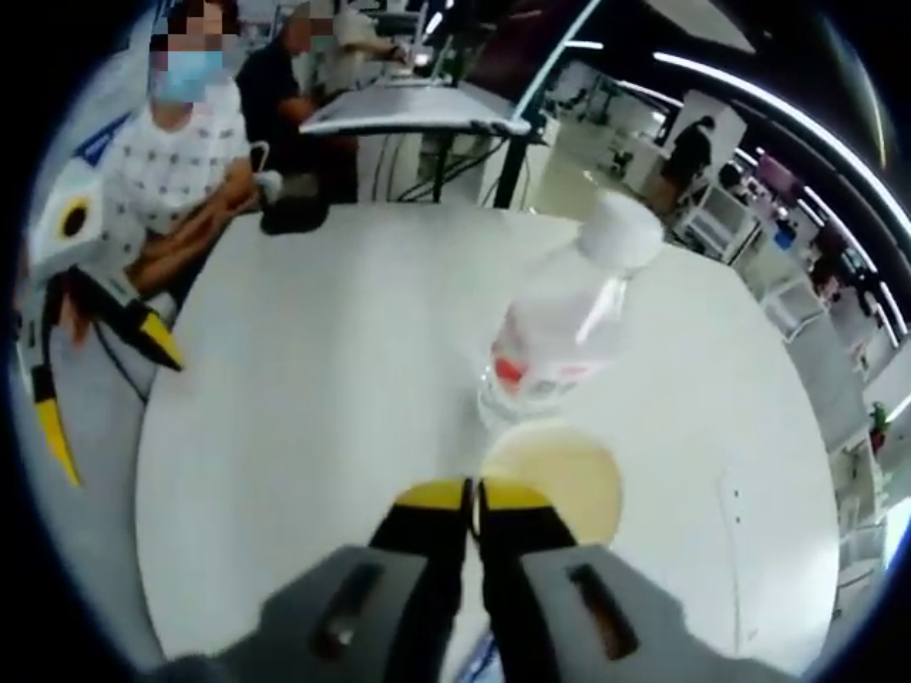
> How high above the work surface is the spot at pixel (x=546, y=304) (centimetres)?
Around 12.3 cm
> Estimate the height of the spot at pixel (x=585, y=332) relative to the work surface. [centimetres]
Around 12.4 cm
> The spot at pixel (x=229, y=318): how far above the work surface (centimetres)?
Around 0.0 cm
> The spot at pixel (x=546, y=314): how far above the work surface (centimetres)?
Around 12.0 cm
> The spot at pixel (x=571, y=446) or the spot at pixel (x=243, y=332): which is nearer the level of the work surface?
The spot at pixel (x=243, y=332)
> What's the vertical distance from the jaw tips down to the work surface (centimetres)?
Around 7.7 cm
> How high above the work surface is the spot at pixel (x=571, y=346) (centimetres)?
Around 11.6 cm
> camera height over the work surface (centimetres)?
Around 20.8 cm
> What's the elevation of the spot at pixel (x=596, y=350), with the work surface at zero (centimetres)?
Around 11.6 cm
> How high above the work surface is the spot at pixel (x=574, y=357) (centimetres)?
Around 11.1 cm
